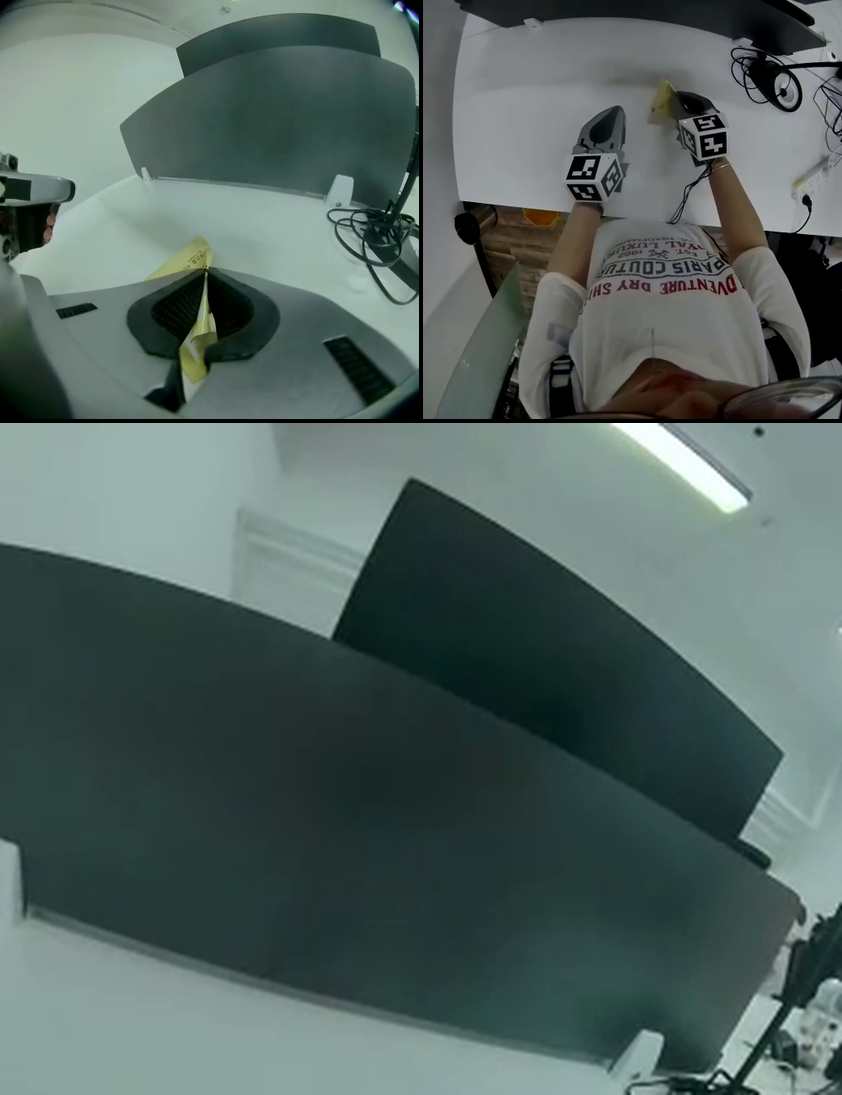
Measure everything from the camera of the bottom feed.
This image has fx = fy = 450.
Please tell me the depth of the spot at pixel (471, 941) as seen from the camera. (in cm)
32.3 centimeters.
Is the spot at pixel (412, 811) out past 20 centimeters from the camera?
Yes.
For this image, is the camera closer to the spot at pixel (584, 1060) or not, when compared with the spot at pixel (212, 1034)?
No.
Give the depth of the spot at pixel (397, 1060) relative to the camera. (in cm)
27.4 centimeters.
